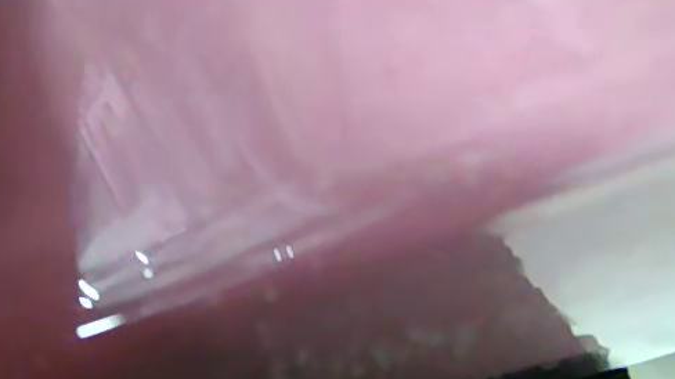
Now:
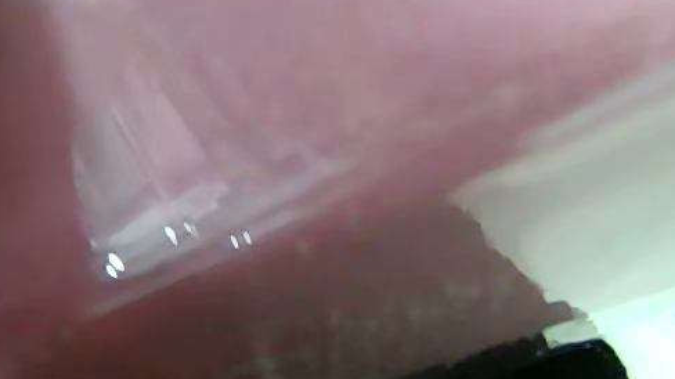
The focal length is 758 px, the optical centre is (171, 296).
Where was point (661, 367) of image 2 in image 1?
out of view
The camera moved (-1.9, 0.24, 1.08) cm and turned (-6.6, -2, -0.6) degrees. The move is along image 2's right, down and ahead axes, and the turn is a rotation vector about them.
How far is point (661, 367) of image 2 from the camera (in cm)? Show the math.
In image 1: out of view, so can't triangulate
Depth by eye ≈ 52.0 cm
